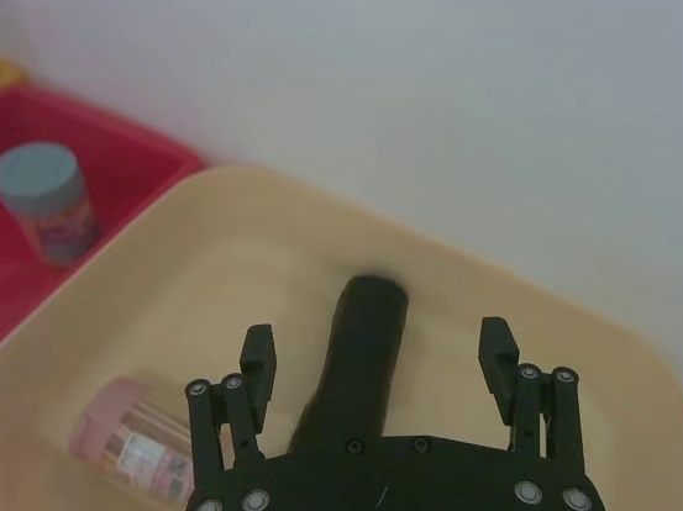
Q1. What distance separates the beige bin at (x=602, y=357) from the camera? Roughly is fine.
A1. 32 centimetres.

Q2. What distance separates the garbage bag at (x=363, y=352) from the camera? Roughly is fine.
A2. 29 centimetres.

Q3. What distance separates the point at (x=546, y=101) from the camera? Roughly is fine.
A3. 23 centimetres.

Q4. What distance separates the point at (x=255, y=166) from the camera? Roughly is fine.
A4. 36 centimetres.

Q5. What distance separates the point at (x=667, y=285) from the camera? Roughly is fine.
A5. 27 centimetres.

Q6. What distance separates the point at (x=372, y=159) from the camera? Roughly is fine.
A6. 31 centimetres.

